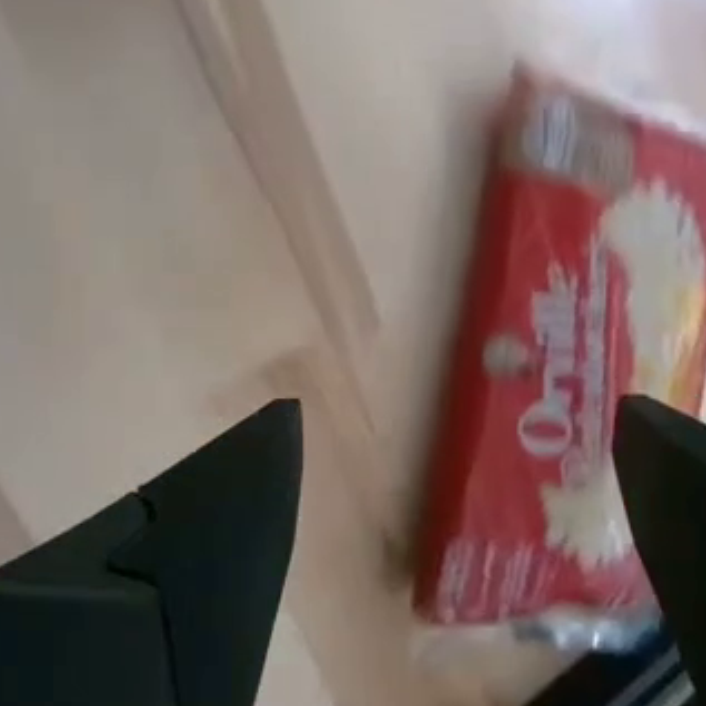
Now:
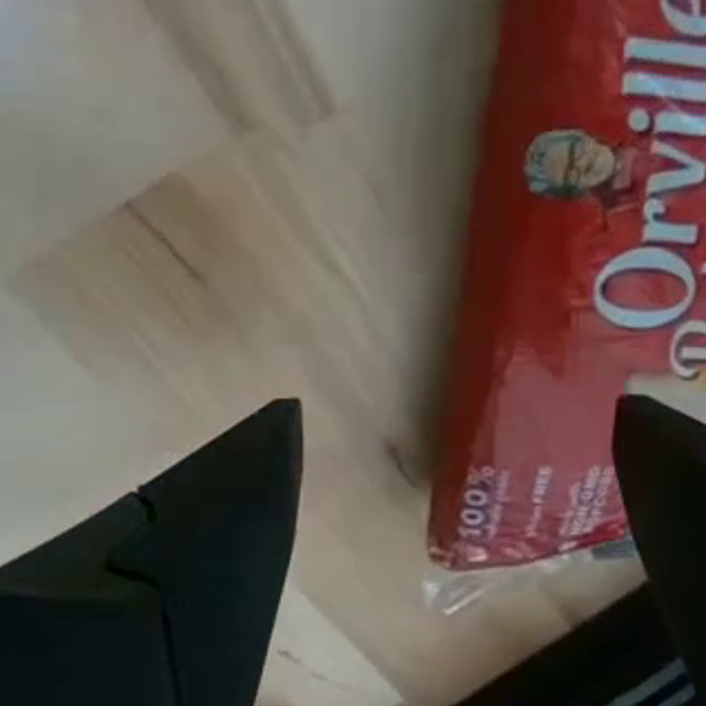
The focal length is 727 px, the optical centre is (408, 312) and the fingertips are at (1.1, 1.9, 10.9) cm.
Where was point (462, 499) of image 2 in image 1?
[441, 568]
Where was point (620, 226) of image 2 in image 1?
[531, 392]
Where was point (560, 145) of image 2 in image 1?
[501, 343]
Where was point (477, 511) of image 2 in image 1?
[451, 576]
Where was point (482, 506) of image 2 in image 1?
[454, 572]
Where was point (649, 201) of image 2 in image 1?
[545, 380]
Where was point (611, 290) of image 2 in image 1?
[527, 429]
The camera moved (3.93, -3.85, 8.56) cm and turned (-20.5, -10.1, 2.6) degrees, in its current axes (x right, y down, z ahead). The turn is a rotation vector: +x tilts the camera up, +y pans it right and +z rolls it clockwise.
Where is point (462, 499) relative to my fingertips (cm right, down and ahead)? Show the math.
Match in image 1: (441, 568)
Lens distortion: small
Without the rotation = (441, 568) rotated by (20.5, 10.1, -2.6) degrees = (573, 296)
Disparity in y = 296 - 499 = -203 px
Pixels from centre = 296 - 312 = -16 px
Depth = (focal length * move down - pixels from centre * move ahead) / disparity = (727 * (-3.85) - (-16) * 8.56) / (-203) = (-2798.95 - (-136.96)) / (-203) = -2661.99 / (-203) = 13.1 cm
Right of the camera = (x - centre x) * depth / focal length = (462 - 408) * 13.1 / 727 = 1.0 cm
Down from the camera = (y - centre y) * depth / focal length = (499 - 312) * 13.1 / 727 = 3.4 cm
Offset = (right, down, depth) - fingertips = (1.0, 3.4, 13.1) - (1.1, 1.9, 10.9) = (-0.1, 1.5, 2.2) cm
Would closing now pinch that exact spot? no
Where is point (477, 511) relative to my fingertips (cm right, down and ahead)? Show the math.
Match in image 1: (451, 576)
Lens distortion: small
Without the rotation = (451, 576) rotated by (20.5, 10.1, -2.6) degrees = (583, 303)
Disparity in y = 303 - 511 = -208 px
Pixels from centre = 303 - 312 = -9 px
Depth = (focal length * move down - pixels from centre * move ahead) / disparity = (727 * (-3.85) - (-9) * 8.56) / (-208) = (-2798.95 - (-77.04)) / (-208) = -2721.91 / (-208) = 13.1 cm
Right of the camera = (x - centre x) * depth / focal length = (477 - 408) * 13.1 / 727 = 1.2 cm
Down from the camera = (y - centre y) * depth / focal length = (511 - 312) * 13.1 / 727 = 3.6 cm
Offset = (right, down, depth) - fingertips = (1.2, 3.6, 13.1) - (1.1, 1.9, 10.9) = (0.1, 1.7, 2.2) cm
Would closing now pinch that exact spot? no
